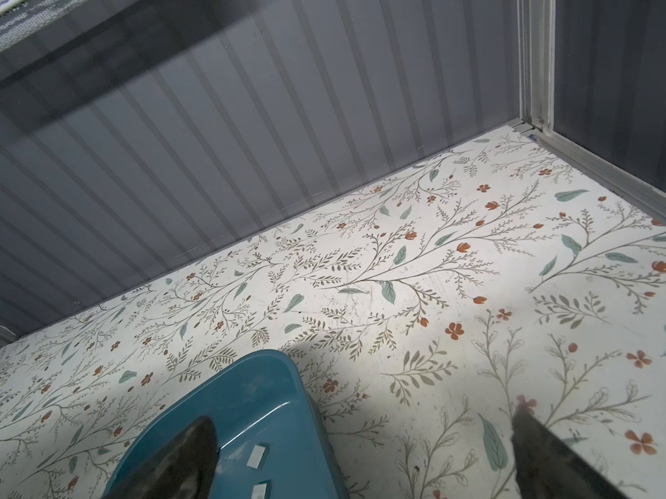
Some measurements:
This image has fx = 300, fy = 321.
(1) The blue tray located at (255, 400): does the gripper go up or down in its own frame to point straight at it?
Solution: down
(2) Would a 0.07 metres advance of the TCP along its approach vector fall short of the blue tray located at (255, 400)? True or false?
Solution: true
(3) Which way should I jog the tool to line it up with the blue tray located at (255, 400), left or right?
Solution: left
